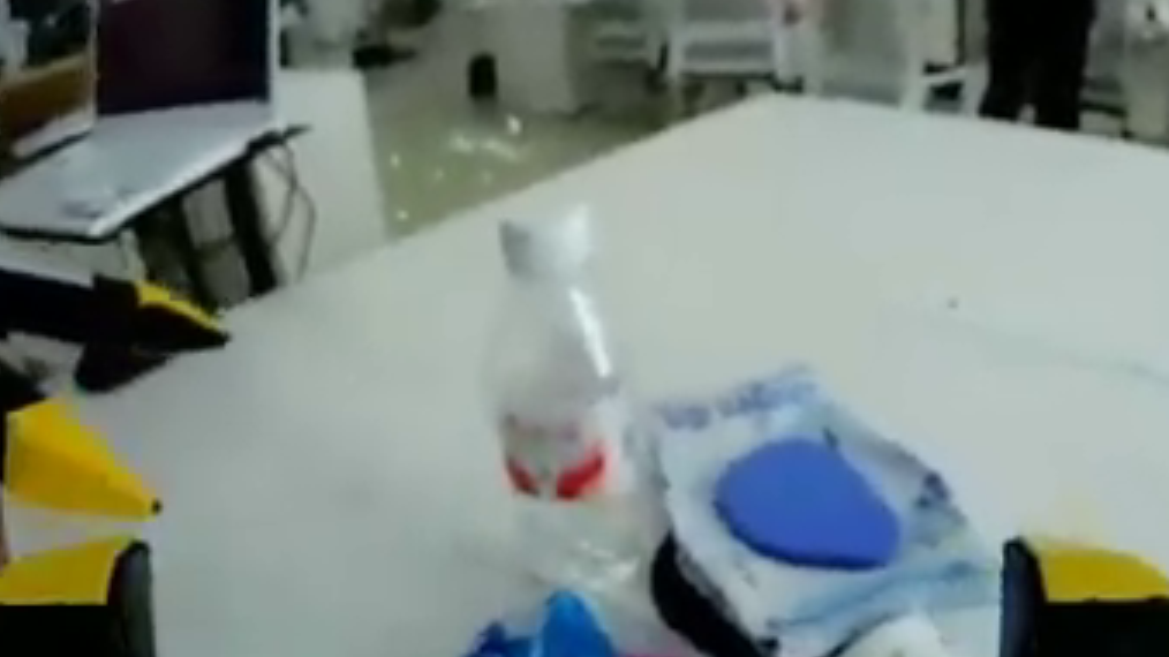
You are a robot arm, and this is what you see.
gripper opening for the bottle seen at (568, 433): 0.05 m
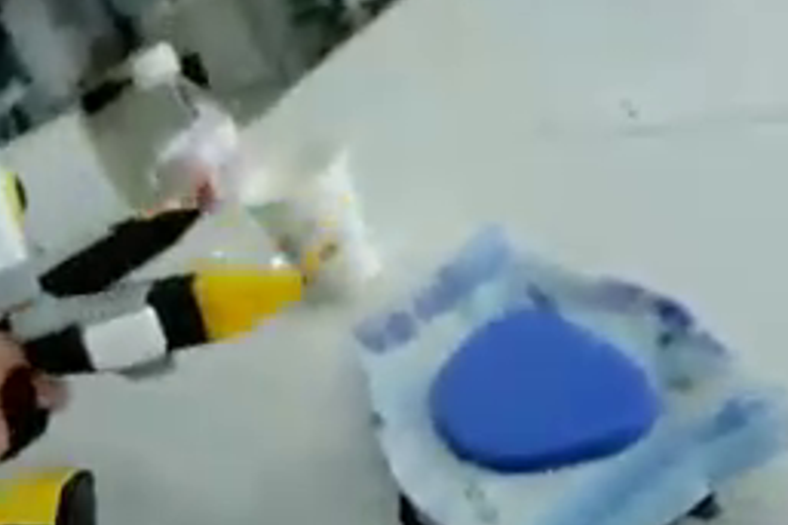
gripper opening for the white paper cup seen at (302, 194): 0.06 m
